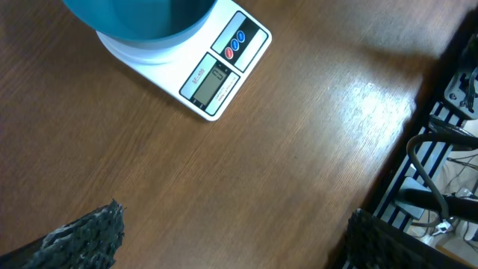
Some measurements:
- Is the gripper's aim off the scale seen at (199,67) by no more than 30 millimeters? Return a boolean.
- False
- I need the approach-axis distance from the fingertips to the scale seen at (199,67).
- 254 millimeters along the approach axis.
